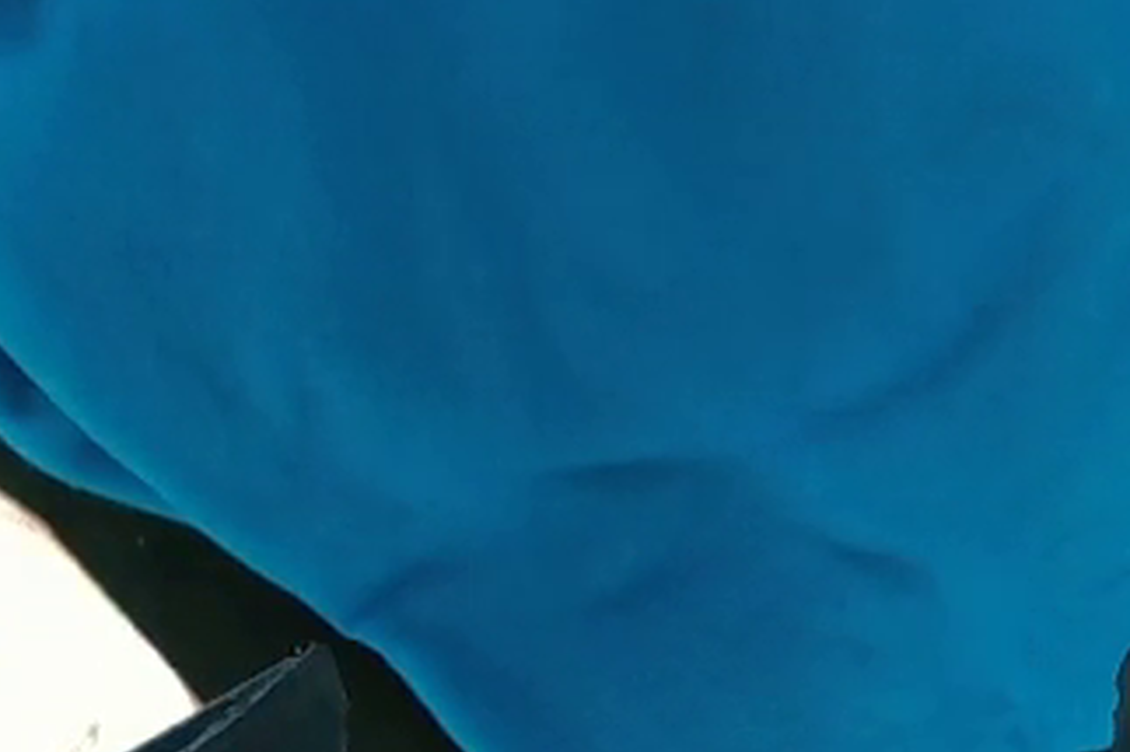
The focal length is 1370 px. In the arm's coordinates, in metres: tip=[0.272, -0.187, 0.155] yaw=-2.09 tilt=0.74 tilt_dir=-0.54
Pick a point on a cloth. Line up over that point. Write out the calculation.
Cloth: pixel (774, 194)
Going straight down, the gripper lands at: (721, 612)
Error right in the picture ≈ 0.007 m
Error up in the picture ≈ 0.056 m
Picture right, in the arm's axes = (cos(yaw), sin(yaw)) = (cos(-2.09), sin(-2.09)) = (-0.496, -0.868)
Picture up, in the arm's axes = (-sin(yaw), cos(yaw)) = (0.868, -0.496)
Move = error right × picture right + error up × picture up = 0.007 × (-0.496, -0.868) + 0.056 × (0.868, -0.496) = (0.045, -0.034) m
Target = tip + move = (0.272, -0.187) + (0.045, -0.034) = (0.317, -0.221) m
Length of the move = √(0.045² + (-0.034)²) = 0.056 m
Lined up to begin with (within 0.02 m)? 0.056 ≥ 0.02, so no
